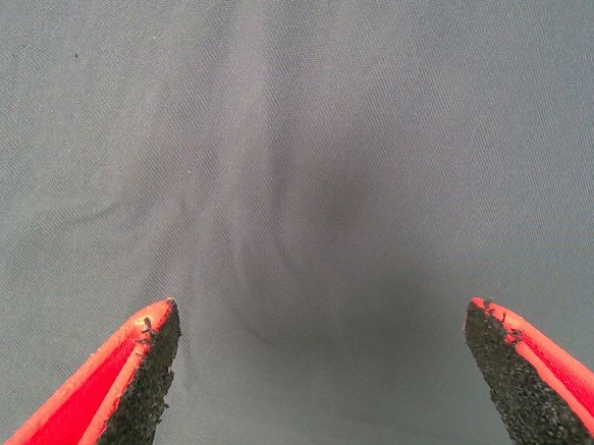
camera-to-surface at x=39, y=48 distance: 13.9cm.
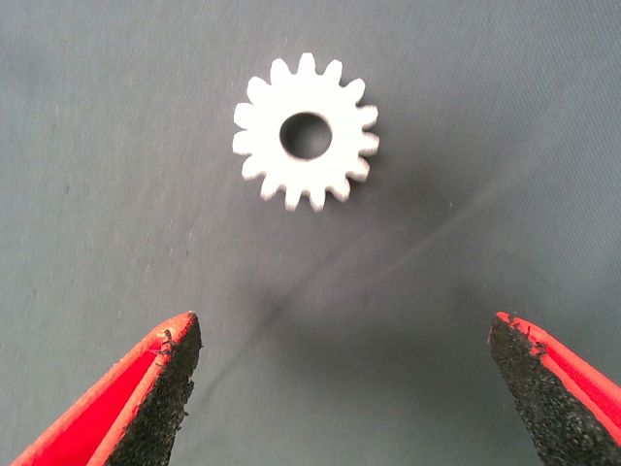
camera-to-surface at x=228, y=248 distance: 14.1cm.
